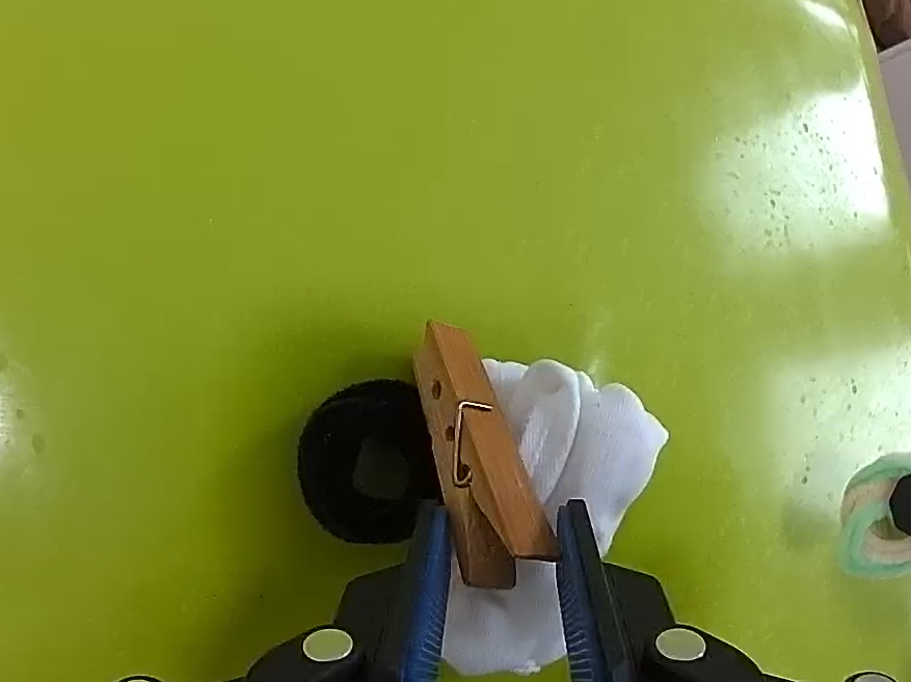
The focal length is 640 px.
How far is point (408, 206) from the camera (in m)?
0.155
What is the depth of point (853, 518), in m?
0.158
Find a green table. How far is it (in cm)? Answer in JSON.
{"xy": [289, 81], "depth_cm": 14.4}
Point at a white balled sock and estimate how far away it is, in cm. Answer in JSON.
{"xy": [580, 444], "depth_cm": 13.1}
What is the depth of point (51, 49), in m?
0.117
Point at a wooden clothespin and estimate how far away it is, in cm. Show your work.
Location: (481, 455)
Edge pixels: (434, 463), (516, 444)
Size in pixels = √((516 − 434)² + (463 − 444)²) = 84 px
True size ≈ 1.7 cm
Depth = focal length × true size / size in pixels = 640 × 1.7 / 84 = 13.0 cm
